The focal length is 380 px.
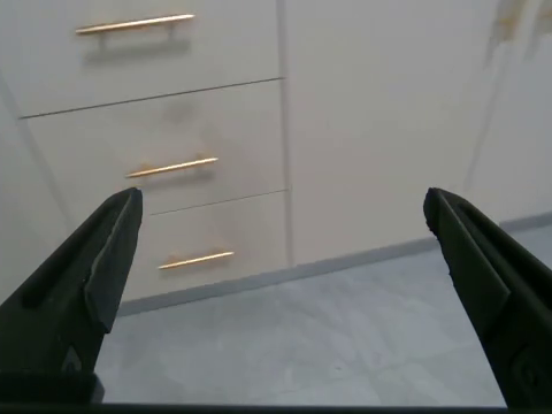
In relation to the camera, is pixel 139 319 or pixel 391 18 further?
pixel 139 319

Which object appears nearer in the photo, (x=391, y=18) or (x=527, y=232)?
(x=391, y=18)

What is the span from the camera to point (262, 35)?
557 mm

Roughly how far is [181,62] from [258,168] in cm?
23.7

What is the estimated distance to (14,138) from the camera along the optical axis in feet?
1.788

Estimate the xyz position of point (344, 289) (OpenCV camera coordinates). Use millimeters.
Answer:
(167, 204, 941)

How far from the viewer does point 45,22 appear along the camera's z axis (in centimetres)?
46.7

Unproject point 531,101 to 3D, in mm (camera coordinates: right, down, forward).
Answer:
(514, -212, 776)

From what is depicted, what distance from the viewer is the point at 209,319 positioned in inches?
35.11

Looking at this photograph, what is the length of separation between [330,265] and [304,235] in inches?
6.12

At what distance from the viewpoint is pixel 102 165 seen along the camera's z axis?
613 millimetres

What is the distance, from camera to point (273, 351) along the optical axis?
2.720ft

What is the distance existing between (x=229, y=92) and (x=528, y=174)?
2.496 ft

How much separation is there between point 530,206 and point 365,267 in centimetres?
46.8

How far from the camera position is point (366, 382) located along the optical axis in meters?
0.774

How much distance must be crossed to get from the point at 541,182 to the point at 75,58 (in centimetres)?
104.8

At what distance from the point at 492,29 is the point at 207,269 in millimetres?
710

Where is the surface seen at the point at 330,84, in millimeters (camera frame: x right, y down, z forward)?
(91, -207, 638)

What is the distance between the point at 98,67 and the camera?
0.518 metres

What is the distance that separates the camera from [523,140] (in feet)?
2.776
